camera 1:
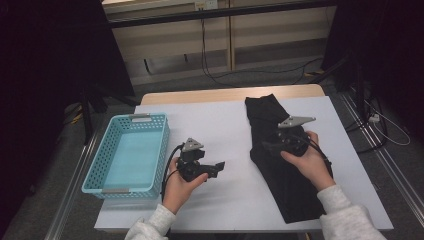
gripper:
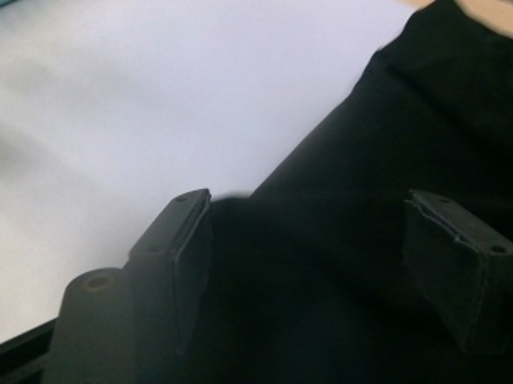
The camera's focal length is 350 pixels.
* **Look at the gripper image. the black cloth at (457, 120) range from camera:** 0.207m
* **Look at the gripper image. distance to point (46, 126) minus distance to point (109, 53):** -0.038m
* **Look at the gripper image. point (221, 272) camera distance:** 0.165m
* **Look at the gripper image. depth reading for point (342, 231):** 0.170m
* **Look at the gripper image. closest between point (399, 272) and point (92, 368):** point (92, 368)
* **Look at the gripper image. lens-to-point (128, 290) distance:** 0.064m
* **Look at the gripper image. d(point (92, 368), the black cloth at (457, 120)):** 0.227m
